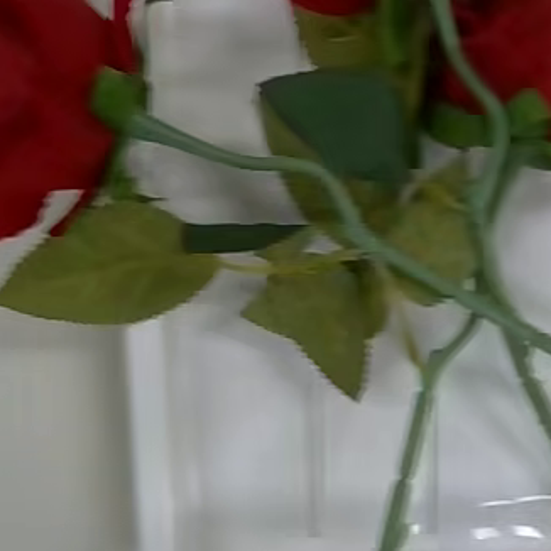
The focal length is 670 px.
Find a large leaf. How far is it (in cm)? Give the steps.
Position in the image: (120, 264)
Edge pixels: (69, 228), (133, 322)
Apparent size = √((133 - 69)² + (322 - 228)²) = 114 px
Actual size ≈ 3.8 cm
Depth = focal length × actual size / apparent size = 670 × 3.8 / 114 = 22.3 cm
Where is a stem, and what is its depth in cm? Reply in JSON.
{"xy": [392, 531], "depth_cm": 27.7}
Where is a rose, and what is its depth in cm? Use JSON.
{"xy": [10, 83], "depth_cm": 16.7}
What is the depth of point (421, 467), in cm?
27.6
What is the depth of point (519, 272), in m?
0.26
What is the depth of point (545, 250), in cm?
26.2
